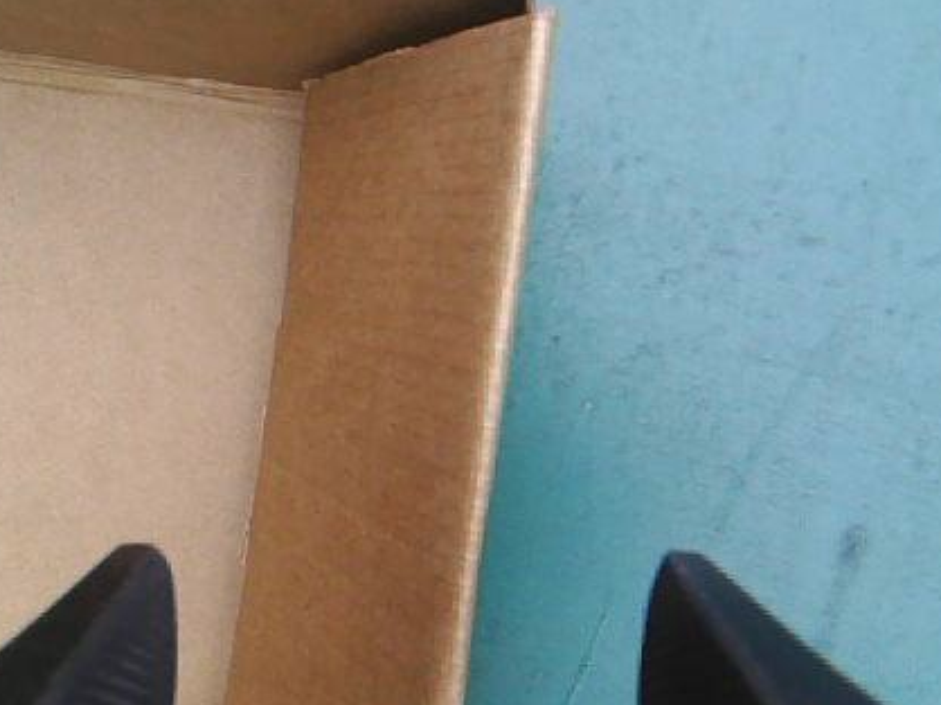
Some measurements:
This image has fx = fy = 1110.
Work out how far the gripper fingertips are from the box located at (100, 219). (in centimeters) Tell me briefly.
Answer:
The gap is 19.0 centimetres.
